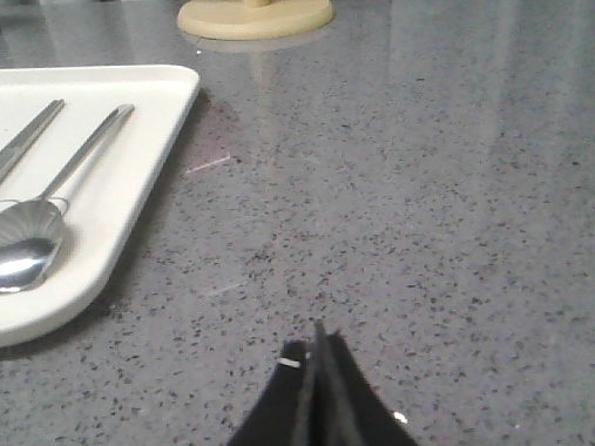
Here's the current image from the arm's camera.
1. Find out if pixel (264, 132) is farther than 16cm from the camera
yes
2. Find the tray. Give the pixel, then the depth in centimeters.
(159, 112), 36.7cm
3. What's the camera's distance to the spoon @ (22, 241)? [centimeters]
23.9cm
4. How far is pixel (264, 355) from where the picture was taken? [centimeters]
19.3cm
